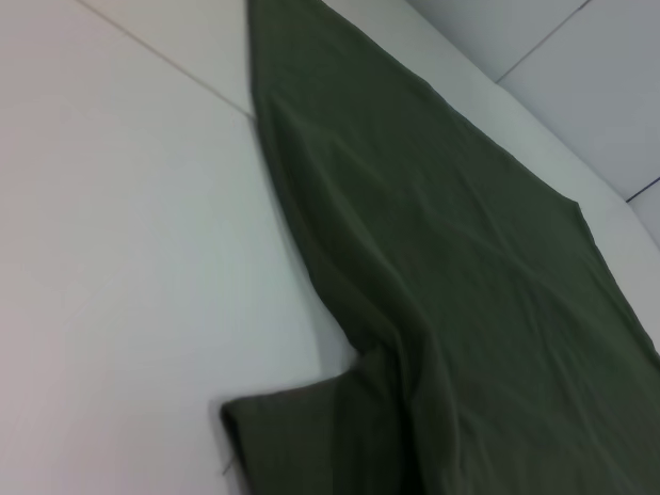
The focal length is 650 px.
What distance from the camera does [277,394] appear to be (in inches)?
9.58

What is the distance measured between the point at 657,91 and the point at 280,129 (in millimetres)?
884

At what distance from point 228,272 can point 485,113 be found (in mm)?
608

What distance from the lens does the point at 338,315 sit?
0.977 feet

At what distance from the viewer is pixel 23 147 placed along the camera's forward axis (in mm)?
232

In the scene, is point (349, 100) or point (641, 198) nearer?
point (349, 100)

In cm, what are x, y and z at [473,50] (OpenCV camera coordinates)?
(21.0, -28.7, 95.7)

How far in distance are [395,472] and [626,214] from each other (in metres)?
0.971

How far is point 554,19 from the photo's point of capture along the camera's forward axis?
3.093 feet

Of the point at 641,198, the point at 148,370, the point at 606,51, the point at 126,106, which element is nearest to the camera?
the point at 148,370

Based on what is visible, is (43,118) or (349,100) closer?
(43,118)

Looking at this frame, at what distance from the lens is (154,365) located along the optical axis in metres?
0.212

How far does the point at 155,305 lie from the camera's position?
0.228 m

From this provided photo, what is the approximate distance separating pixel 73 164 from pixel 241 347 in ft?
0.304

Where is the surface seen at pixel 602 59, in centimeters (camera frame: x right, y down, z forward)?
(41.2, -28.5, 99.6)

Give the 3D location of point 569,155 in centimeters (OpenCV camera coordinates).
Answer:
(38.7, -14.9, 106.1)

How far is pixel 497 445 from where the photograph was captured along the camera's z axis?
12.71 inches

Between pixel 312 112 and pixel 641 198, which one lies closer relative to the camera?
pixel 312 112

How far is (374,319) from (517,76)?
80.4 centimetres

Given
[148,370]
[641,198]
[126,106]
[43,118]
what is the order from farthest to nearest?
[641,198]
[126,106]
[43,118]
[148,370]

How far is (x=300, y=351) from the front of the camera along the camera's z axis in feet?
0.882

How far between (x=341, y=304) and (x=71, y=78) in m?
0.152

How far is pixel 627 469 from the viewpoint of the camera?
42.1cm
